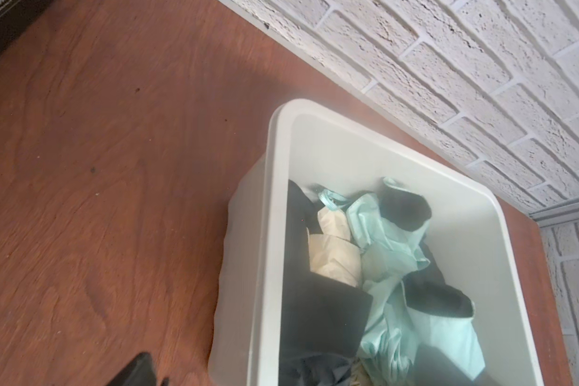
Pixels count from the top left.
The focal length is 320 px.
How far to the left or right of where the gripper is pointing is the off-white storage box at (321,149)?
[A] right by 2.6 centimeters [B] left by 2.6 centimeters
[A] right by 2.6 centimeters
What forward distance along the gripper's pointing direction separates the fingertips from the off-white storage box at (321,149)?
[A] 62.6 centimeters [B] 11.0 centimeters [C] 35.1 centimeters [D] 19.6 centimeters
[D] 19.6 centimeters
